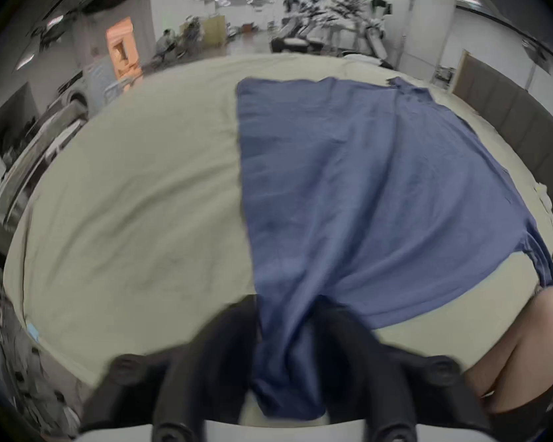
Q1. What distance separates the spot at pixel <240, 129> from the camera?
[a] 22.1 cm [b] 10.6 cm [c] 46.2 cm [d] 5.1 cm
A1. [a] 22.1 cm

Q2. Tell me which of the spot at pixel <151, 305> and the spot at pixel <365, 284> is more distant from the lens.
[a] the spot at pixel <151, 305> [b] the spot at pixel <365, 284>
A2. [b] the spot at pixel <365, 284>

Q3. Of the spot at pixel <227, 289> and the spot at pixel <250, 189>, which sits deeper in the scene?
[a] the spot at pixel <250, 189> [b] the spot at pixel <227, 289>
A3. [a] the spot at pixel <250, 189>

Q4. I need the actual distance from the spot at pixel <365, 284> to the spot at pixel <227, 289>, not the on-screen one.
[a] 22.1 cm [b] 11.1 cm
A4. [b] 11.1 cm

